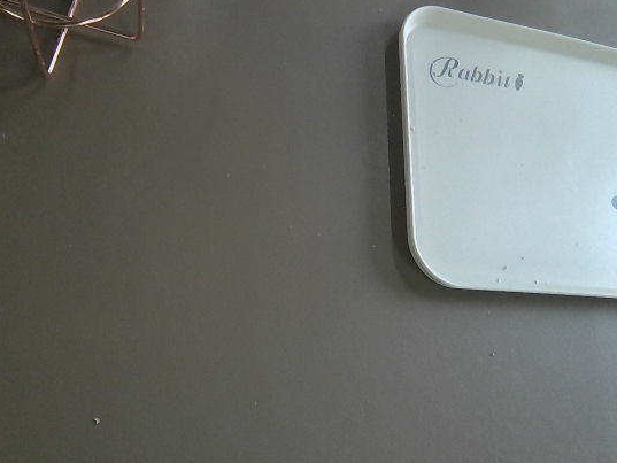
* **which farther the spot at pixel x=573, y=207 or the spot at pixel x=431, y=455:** spot at pixel x=573, y=207
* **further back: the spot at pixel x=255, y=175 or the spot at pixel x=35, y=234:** spot at pixel x=255, y=175
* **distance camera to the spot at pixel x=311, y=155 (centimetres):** 36.1
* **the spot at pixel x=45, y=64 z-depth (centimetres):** 31.9
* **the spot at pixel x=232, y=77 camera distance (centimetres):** 35.8
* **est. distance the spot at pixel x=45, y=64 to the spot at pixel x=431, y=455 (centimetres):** 33.4
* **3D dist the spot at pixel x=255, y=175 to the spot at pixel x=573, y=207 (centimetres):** 25.3
